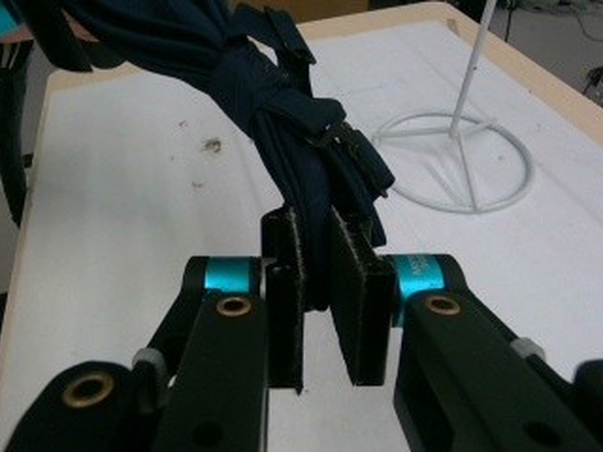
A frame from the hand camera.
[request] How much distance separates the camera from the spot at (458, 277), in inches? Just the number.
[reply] 3.3
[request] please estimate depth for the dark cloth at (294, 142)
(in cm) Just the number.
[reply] 10.9
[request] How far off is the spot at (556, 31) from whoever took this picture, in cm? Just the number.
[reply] 196.5
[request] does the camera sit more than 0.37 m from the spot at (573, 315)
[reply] no
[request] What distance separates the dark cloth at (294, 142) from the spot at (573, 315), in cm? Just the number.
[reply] 25.7
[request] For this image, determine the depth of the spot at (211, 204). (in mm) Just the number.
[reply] 342
